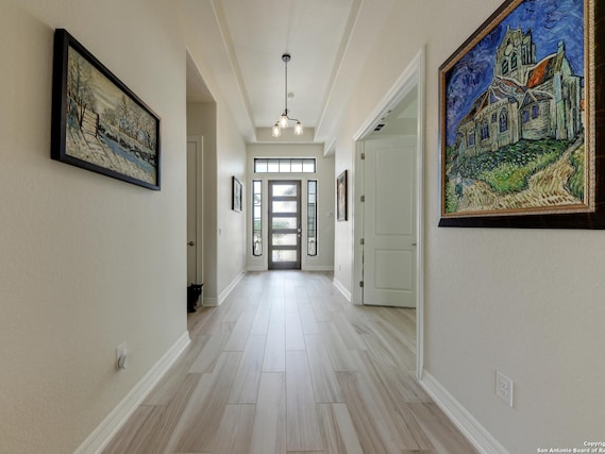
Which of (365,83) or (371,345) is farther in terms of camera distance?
(365,83)

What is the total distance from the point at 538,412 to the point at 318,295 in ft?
10.8

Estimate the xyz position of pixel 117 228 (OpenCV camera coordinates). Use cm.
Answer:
(-100, 1, 146)

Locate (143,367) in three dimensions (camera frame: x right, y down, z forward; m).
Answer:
(-1.00, 0.87, 1.71)

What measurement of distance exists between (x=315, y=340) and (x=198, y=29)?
308cm

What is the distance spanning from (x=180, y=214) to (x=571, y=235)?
2.42 metres

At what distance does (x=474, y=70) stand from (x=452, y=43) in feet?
1.05

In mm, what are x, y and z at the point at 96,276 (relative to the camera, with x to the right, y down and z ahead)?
(-983, 238, 1293)

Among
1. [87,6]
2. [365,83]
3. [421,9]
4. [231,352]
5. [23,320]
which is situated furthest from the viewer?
[365,83]

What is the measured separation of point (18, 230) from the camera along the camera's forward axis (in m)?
0.90

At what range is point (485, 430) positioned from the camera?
136 centimetres

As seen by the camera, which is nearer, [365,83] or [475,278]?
[475,278]

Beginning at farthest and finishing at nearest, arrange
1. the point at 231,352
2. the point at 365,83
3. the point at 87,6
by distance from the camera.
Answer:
1. the point at 365,83
2. the point at 231,352
3. the point at 87,6

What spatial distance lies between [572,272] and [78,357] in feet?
6.28

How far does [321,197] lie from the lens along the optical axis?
259 inches

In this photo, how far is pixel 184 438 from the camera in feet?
4.48

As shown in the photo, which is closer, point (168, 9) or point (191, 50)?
point (168, 9)

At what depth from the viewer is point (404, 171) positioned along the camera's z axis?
362 cm

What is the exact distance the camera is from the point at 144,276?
175 centimetres

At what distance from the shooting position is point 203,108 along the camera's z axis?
364 cm

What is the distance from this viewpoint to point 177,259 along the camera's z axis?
2321 mm

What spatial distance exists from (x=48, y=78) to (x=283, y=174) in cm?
558

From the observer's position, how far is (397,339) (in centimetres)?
264
